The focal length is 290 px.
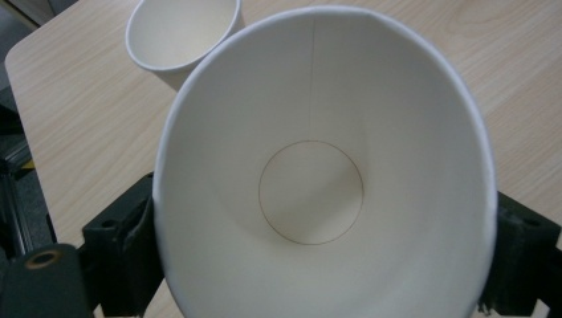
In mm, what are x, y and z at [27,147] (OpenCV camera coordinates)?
(-988, -45, 1110)

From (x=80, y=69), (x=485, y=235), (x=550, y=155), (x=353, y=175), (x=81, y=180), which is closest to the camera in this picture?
(x=485, y=235)

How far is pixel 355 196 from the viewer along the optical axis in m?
0.150

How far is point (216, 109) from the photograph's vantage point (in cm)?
8.5

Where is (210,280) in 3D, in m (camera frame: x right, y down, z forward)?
(-0.020, 0.034, 0.080)

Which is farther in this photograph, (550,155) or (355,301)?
(550,155)

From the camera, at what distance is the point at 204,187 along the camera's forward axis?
0.301 ft

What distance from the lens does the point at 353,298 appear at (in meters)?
0.088

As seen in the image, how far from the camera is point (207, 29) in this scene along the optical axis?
209 millimetres

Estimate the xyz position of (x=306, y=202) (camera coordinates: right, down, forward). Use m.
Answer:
(0.014, 0.024, 0.159)

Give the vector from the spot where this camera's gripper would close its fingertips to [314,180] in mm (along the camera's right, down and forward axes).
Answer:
(9, 4, 43)

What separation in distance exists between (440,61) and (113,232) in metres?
0.083

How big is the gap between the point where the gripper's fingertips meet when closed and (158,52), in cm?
14.4

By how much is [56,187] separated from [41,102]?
10.1 centimetres

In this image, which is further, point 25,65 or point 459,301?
point 25,65

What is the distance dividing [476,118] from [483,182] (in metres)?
0.014

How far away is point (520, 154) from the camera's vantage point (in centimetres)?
18.3

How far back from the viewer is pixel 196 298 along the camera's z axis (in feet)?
0.234

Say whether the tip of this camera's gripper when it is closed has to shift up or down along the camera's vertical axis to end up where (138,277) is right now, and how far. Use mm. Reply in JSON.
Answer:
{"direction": "down", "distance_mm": 20}

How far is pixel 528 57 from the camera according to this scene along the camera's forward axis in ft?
0.665

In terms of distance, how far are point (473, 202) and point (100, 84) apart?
0.320 metres

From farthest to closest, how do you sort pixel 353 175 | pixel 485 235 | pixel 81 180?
pixel 81 180
pixel 353 175
pixel 485 235

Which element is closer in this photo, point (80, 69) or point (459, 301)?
point (459, 301)

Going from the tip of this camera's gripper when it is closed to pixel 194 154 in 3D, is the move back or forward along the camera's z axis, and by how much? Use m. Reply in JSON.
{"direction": "back", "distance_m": 0.029}

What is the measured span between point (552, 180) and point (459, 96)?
0.551 feet

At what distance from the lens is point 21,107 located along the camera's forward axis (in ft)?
0.961

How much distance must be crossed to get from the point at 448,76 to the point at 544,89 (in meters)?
0.190
